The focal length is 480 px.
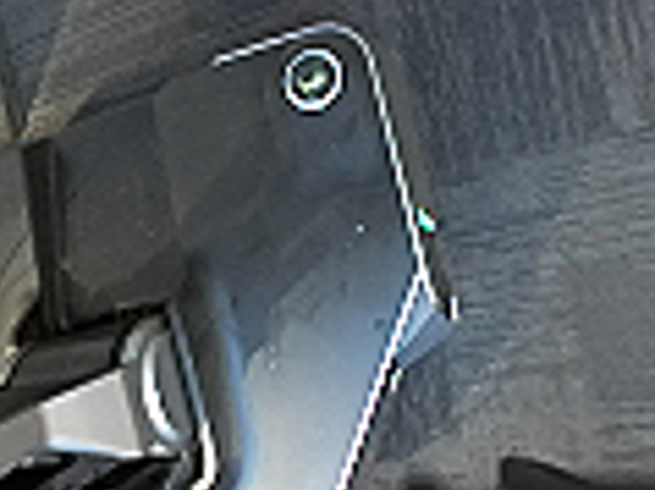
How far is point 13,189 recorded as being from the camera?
0.535m

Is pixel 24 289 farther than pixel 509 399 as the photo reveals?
No

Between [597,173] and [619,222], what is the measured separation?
0.070 meters

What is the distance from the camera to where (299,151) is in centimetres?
45.6

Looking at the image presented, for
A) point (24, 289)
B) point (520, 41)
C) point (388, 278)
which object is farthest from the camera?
point (520, 41)

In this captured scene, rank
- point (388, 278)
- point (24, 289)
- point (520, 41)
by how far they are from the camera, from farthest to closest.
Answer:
point (520, 41) > point (24, 289) > point (388, 278)

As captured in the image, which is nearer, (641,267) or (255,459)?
(255,459)

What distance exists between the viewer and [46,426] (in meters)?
0.308

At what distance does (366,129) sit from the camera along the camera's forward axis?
0.442 m

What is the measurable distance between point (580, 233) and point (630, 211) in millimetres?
62

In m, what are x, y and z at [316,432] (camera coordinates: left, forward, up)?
(0.011, 0.445, -0.173)

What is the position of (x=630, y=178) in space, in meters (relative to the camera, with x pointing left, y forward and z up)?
(-0.385, 0.668, 0.085)

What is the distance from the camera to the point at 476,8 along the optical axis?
2.222 ft

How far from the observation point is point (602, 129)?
0.668m

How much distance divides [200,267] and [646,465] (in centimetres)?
65.4

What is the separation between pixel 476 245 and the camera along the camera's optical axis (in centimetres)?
71.2

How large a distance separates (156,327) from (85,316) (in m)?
0.158

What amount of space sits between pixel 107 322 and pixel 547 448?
0.625m

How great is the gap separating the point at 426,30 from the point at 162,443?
0.621 meters

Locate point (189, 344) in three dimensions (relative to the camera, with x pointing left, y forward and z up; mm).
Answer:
(131, 443, -94)

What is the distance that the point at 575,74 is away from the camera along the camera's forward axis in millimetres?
667

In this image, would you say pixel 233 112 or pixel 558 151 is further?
pixel 558 151

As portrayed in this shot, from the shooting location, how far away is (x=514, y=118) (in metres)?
0.685
